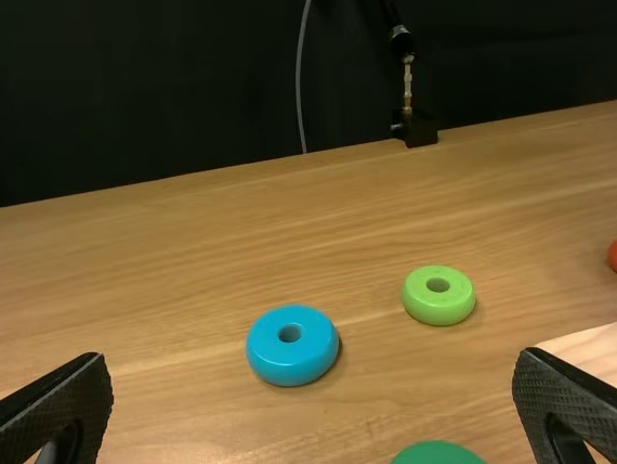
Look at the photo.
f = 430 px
1. The surface at (375,200) to the surface at (170,13), how far? A rough figure will do. Answer in a sentence.
I'd say 15 inches.
2. Which is further off, the surface at (375,200) or the surface at (142,346)? Answer in a sentence.
The surface at (375,200) is more distant.
3. Need depth of the surface at (472,352) from the camera. A rough figure will do. Tell me briefly.
Approximately 11 inches.
4. Of the surface at (408,435) and the surface at (243,195), which is a longer way from the camera? Answer in a sentence.
That would be the surface at (243,195).
5. What's the spatial distance between the surface at (142,346) and the surface at (472,352)? A rough figure will do. Tell me briefly.
~9 inches
6. If you measured straight from the surface at (408,435) to the surface at (91,183) with a ruler, what would you get? A rough figure will do. Tell me briefly.
Estimated: 25 inches.
7. At what distance from the camera does the surface at (170,13) appear? A rough figure will do. Answer in a sentence.
The depth is 23 inches.
8. How much distance separates the camera from the surface at (91,183)? A rough figure will do. Tell me briefly.
About 27 inches from the camera.
